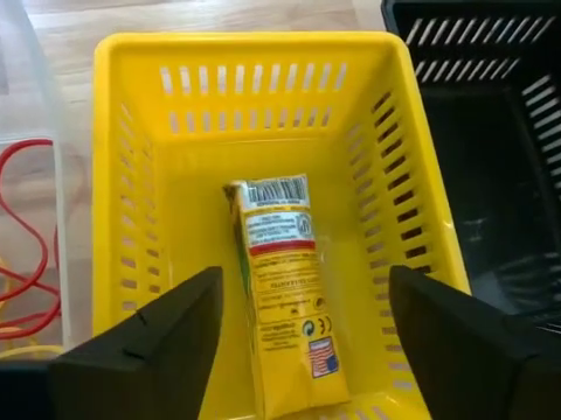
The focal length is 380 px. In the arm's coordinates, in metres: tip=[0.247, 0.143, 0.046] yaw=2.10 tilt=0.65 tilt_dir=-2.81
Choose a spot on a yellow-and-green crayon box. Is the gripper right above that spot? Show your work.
Yellow-and-green crayon box: at (281, 292)
Where the gripper would land: (286, 291)
Offset right in the image ~ -0.002 m
Offset up in the image ~ 0.000 m
Image right, in the arm's axes = (cos(yaw), sin(yaw)) = (cos(2.10), sin(2.10)) = (-0.505, 0.863)
Image up, in the arm's axes = (-sin(yaw), cos(yaw)) = (-0.863, -0.505)
Move = offset right * image right + offset up * image up = -0.002 * (-0.505, 0.863) + 0.000 * (-0.863, -0.505) = (0.001, -0.002) m
Target = tip + move = (0.247, 0.143) + (0.001, -0.002) = (0.248, 0.141) m
Length of the move = sqrt(0.001**2 + (-0.002)**2) = 0.002 m
Lined up (within 0.02 m)? 0.002 < 0.02, so yes
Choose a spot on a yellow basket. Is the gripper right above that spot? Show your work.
Yellow basket: at (248, 47)
Where the gripper would land: (286, 291)
Offset right in the image ~ -0.018 m
Offset up in the image ~ 0.081 m
Image right, in the arm's axes = (cos(yaw), sin(yaw)) = (cos(2.10), sin(2.10)) = (-0.505, 0.863)
Image up, in the arm's axes = (-sin(yaw), cos(yaw)) = (-0.863, -0.505)
Move = offset right * image right + offset up * image up = -0.018 * (-0.505, 0.863) + 0.081 * (-0.863, -0.505) = (-0.061, -0.056) m
Target = tip + move = (0.247, 0.143) + (-0.061, -0.056) = (0.186, 0.087) m
Length of the move = sqrt((-0.061)**2 + (-0.056)**2) = 0.083 m
Lined up (within 0.02 m)? 0.083 >= 0.02, so no
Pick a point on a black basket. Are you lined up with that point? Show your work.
Black basket: at (530, 152)
Where the gripper would land: (286, 291)
Offset right in the image ~ 0.137 m
Offset up in the image ~ 0.075 m
Image right, in the arm's axes = (cos(yaw), sin(yaw)) = (cos(2.10), sin(2.10)) = (-0.505, 0.863)
Image up, in the arm's axes = (-sin(yaw), cos(yaw)) = (-0.863, -0.505)
Move = offset right * image right + offset up * image up = 0.137 * (-0.505, 0.863) + 0.075 * (-0.863, -0.505) = (-0.134, 0.080) m
Target = tip + move = (0.247, 0.143) + (-0.134, 0.080) = (0.113, 0.223) m
Length of the move = sqrt((-0.134)**2 + 0.080**2) = 0.156 m
Lined up (within 0.02 m)? 0.156 >= 0.02, so no
